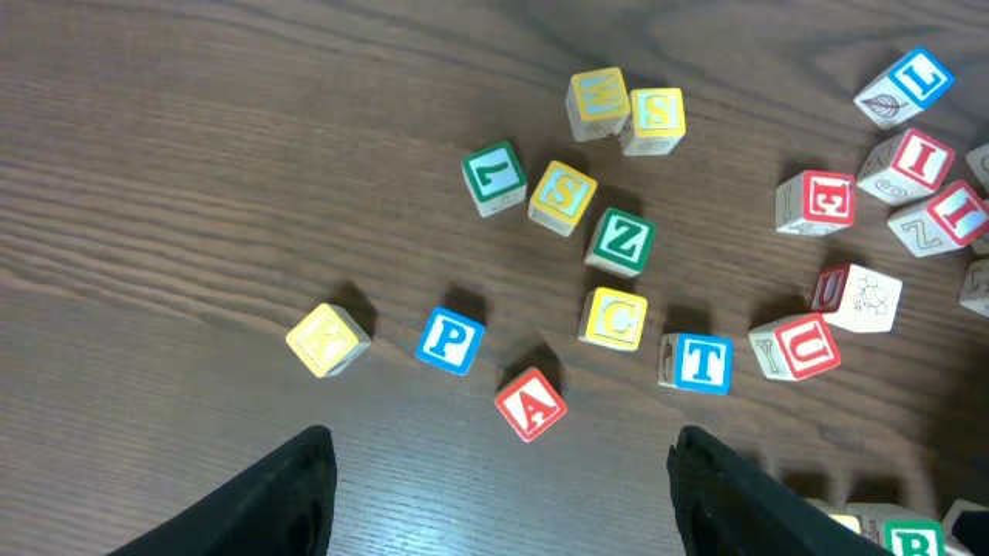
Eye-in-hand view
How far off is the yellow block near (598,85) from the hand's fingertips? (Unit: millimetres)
~257 millimetres
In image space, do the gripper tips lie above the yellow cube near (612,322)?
Nope
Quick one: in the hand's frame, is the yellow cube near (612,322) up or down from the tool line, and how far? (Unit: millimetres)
71 millimetres down
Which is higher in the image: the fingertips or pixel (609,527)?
The fingertips
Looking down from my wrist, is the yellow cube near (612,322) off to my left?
Nope
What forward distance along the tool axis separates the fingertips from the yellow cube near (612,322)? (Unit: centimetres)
~17 centimetres
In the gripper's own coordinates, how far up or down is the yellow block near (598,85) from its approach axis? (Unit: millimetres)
44 millimetres up
